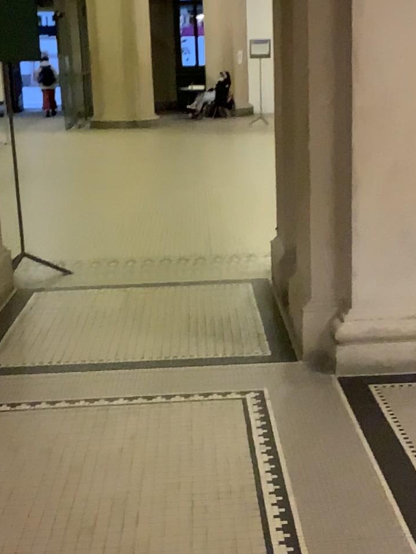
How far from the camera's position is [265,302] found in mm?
4982

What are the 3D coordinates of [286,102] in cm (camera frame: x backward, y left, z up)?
(-471, -40, 90)

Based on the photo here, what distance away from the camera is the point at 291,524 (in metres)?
2.84

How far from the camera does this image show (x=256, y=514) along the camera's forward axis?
291 cm

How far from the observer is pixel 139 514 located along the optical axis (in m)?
2.95

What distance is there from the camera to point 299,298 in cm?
462

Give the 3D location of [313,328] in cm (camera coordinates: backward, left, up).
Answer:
(-431, -49, -24)

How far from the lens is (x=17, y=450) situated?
3.49 metres

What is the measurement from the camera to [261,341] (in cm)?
462

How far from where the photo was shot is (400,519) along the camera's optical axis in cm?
283

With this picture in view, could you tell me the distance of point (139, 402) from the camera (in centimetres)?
391
